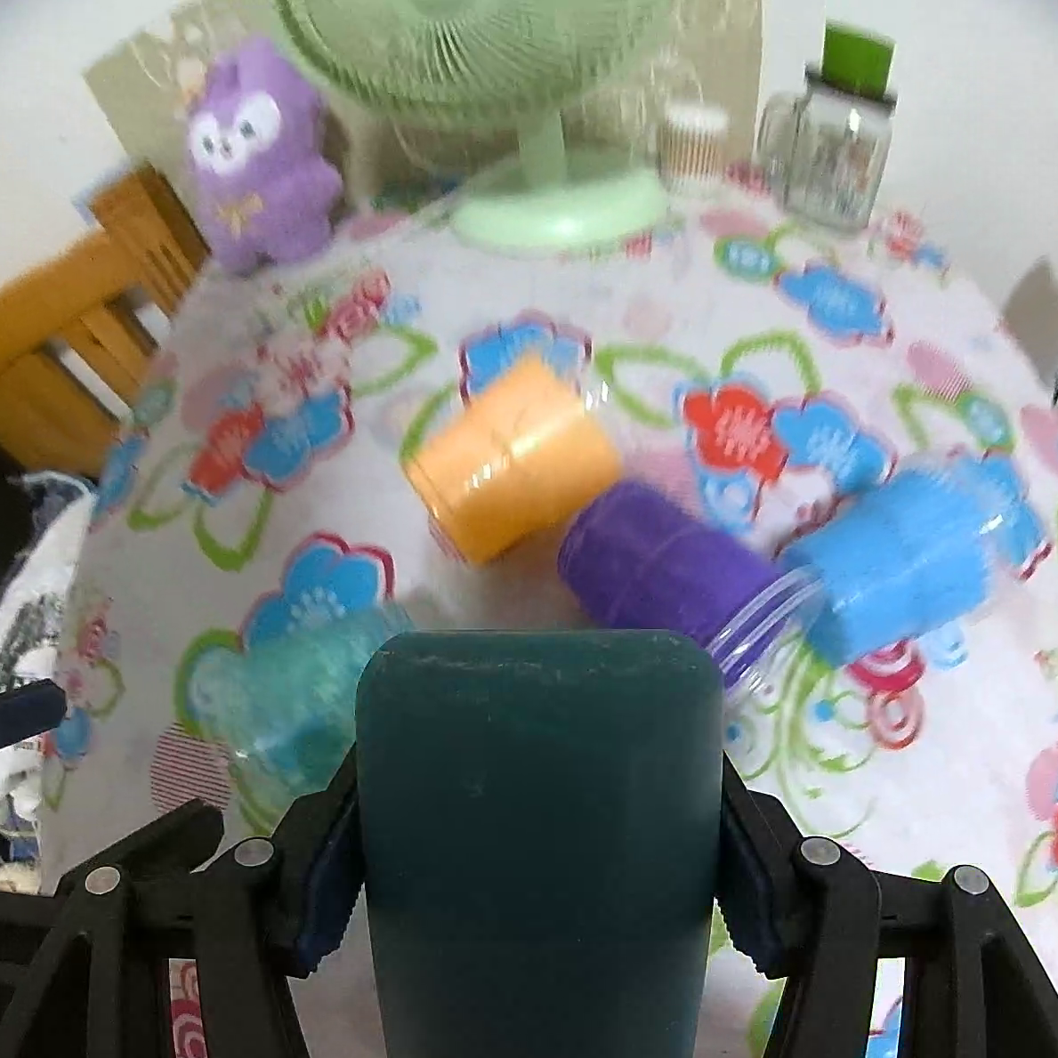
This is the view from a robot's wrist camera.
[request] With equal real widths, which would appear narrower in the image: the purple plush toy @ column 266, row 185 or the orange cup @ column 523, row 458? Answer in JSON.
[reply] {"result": "the purple plush toy"}
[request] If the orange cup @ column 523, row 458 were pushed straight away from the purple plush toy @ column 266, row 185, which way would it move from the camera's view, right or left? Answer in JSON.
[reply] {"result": "right"}
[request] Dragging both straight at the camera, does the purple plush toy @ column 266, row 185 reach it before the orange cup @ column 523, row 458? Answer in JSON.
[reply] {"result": "no"}
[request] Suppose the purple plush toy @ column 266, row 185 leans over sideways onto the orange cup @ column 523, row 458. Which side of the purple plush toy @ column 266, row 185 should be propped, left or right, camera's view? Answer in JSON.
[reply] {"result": "right"}
